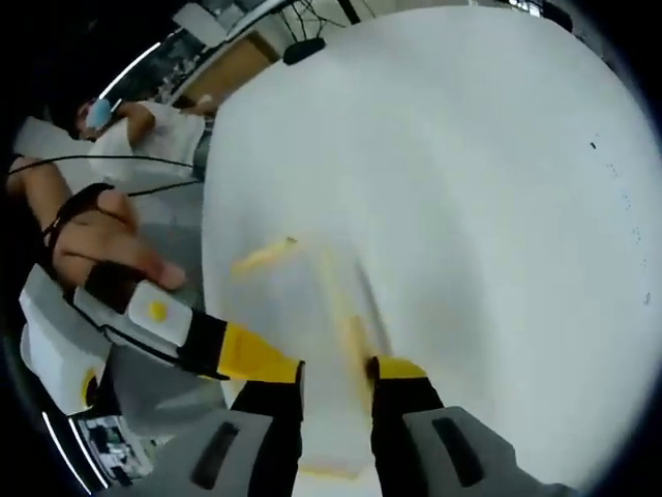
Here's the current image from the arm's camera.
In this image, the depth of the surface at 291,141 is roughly 0.27 m.
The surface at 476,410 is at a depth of 0.13 m.
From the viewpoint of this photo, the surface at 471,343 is 0.15 m away.
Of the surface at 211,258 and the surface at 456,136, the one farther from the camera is the surface at 211,258.
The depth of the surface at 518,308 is 0.14 m.
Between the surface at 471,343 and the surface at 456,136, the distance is 0.20 m.
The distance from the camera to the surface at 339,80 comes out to 0.26 m.
